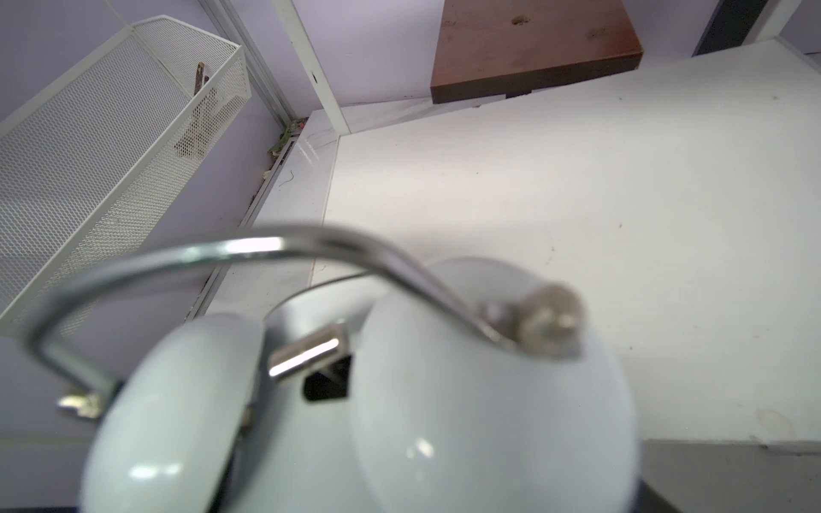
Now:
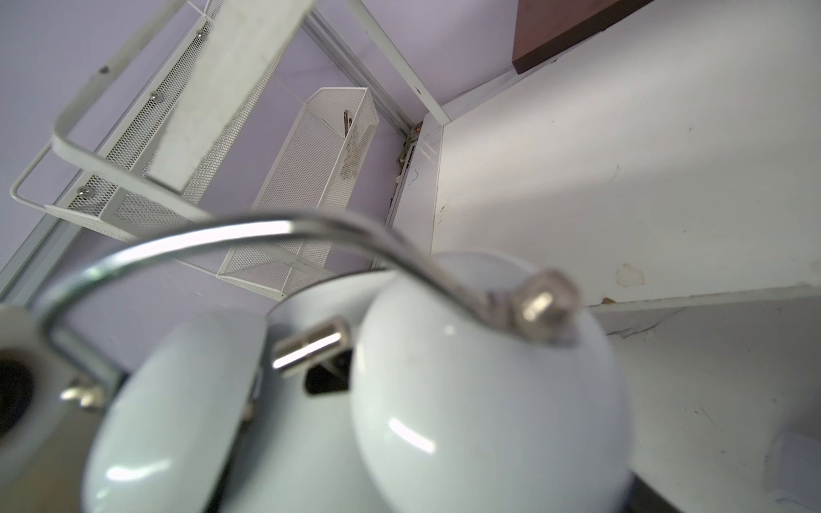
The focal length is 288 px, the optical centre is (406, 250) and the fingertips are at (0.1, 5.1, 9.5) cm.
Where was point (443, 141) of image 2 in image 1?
[338, 152]
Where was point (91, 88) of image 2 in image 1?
out of view
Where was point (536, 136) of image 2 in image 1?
[455, 182]
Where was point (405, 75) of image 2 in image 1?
[301, 52]
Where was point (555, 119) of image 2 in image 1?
[477, 168]
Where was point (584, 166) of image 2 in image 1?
[509, 234]
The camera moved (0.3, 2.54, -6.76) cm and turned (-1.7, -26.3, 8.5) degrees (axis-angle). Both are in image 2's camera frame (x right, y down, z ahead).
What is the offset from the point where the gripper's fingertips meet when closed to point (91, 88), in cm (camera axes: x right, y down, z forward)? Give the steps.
In image 1: out of view, so can't triangulate
Depth ≈ 9.8 cm
Right of the camera ≈ -10.8 cm
Down from the camera ≈ -5.2 cm
From the fingertips = (right, down, depth) - fingertips = (-10.8, -5.2, 9.8) - (0.1, 5.1, 9.5) = (-10.9, -10.3, 0.3) cm
Between the fingers? no
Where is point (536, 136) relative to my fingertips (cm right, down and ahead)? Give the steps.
In image 1: (455, 182)
Lens distortion: small
With the camera's turn undone = (455, 182) rotated by (1.7, 26.3, -8.5) degrees = (600, 138)
Shift in x = 600 - 536 = 64 px
Pixels from centre = 600 - 406 = 194 px
Depth = (focal length · move right - pixels from centre · move ahead) / shift = (288 · 0.3 - 194 · (-6.76)) / 64 = (86.4 - (-1311.44)) / 64 = 1397.84 / 64 = 21.8 cm
Right of the camera ≈ 10.0 cm
Down from the camera ≈ -8.1 cm
From the fingertips = (right, down, depth) - fingertips = (10.0, -8.1, 21.8) - (0.1, 5.1, 9.5) = (9.9, -13.2, 12.3) cm
Between the fingers? no
